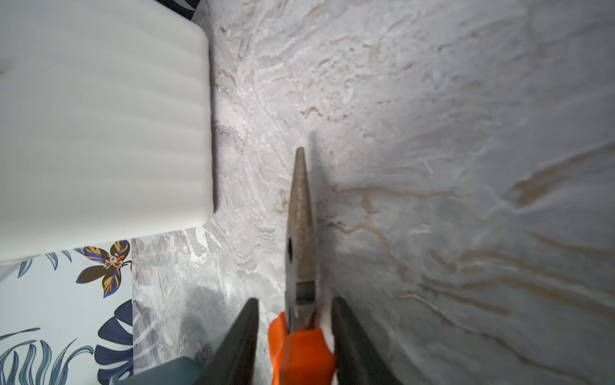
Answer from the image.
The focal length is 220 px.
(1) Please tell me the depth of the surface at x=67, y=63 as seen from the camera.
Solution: The depth is 12.3 cm.
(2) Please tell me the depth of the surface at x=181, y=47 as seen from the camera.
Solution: The depth is 17.3 cm.
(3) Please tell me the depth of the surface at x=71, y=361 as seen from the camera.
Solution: The depth is 48.8 cm.
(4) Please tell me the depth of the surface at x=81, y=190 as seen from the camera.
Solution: The depth is 12.4 cm.
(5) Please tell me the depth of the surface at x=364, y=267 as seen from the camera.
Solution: The depth is 8.6 cm.
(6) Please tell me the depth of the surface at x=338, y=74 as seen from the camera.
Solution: The depth is 9.5 cm.
